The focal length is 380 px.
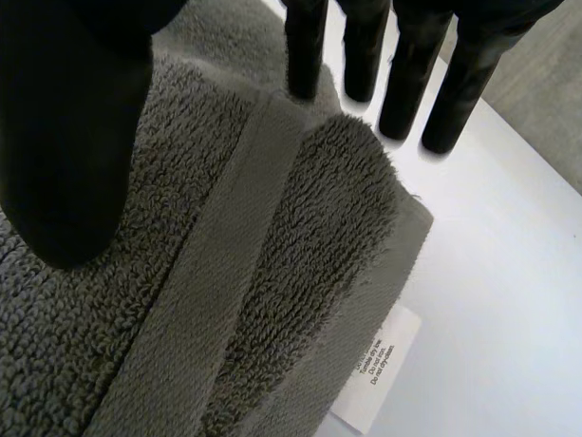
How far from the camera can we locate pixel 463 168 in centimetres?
37.3

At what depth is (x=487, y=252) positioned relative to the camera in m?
0.30

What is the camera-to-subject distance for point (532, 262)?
0.32m

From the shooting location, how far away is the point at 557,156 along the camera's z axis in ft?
1.59

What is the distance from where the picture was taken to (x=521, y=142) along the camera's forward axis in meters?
0.49

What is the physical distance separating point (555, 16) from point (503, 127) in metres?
0.14

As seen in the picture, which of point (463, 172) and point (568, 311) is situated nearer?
point (568, 311)

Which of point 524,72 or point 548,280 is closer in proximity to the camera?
point 548,280

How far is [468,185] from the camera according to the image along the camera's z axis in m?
0.36

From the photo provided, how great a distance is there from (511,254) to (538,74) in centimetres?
30.9

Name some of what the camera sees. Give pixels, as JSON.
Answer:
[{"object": "white care label", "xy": [377, 370]}, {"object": "flat woven hem band", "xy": [212, 280]}]

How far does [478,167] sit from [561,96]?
0.20 m

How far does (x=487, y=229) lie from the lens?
324mm

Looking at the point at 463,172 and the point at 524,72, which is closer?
the point at 463,172

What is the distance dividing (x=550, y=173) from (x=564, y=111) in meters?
0.09

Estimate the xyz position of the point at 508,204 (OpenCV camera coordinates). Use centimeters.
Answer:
(21.6, -1.4, 36.8)

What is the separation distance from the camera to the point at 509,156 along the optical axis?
441mm

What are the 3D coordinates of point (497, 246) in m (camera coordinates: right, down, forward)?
(0.176, 0.024, 0.315)
